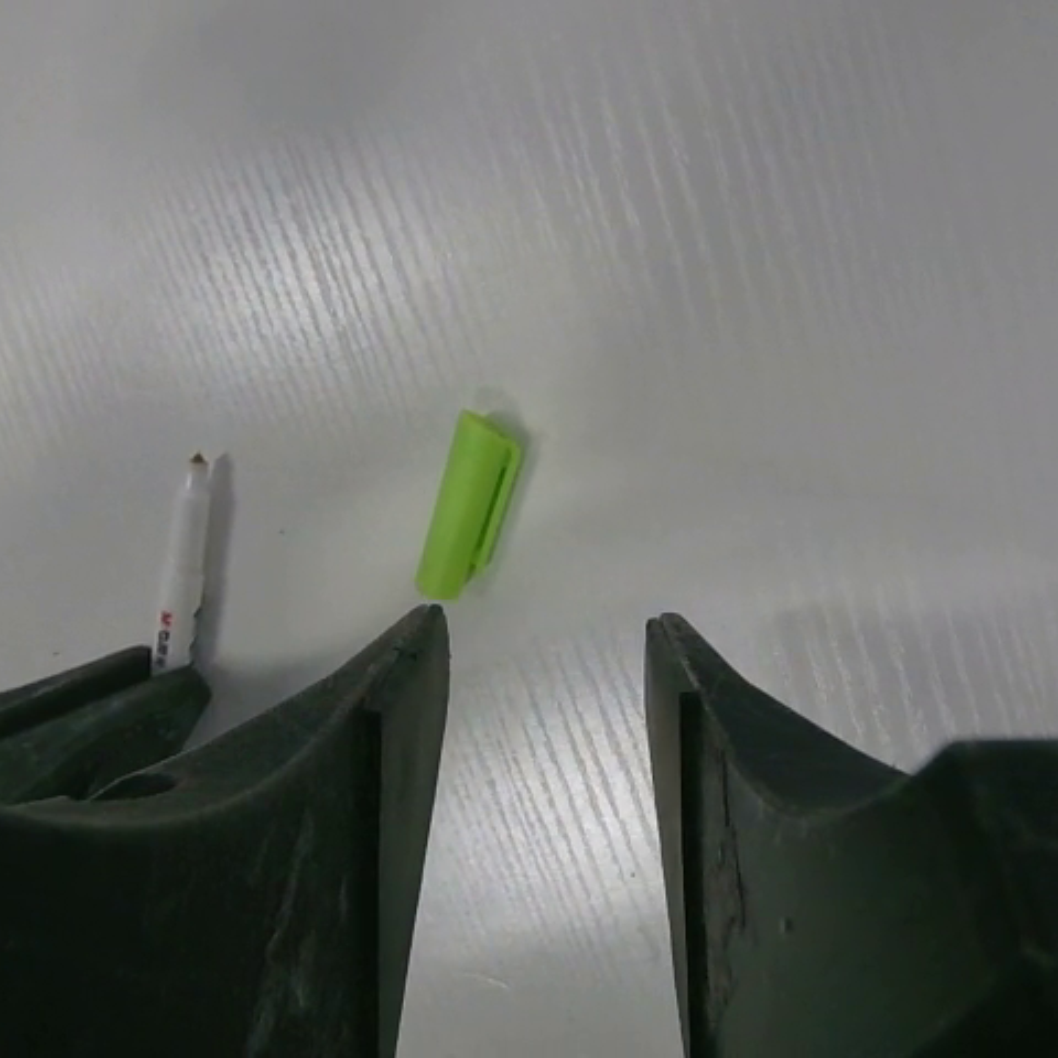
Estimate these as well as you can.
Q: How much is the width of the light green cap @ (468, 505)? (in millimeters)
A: approx. 15 mm
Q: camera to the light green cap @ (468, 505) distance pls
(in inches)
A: approx. 7.4 in
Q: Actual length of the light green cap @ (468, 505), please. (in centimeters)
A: approx. 4.2 cm
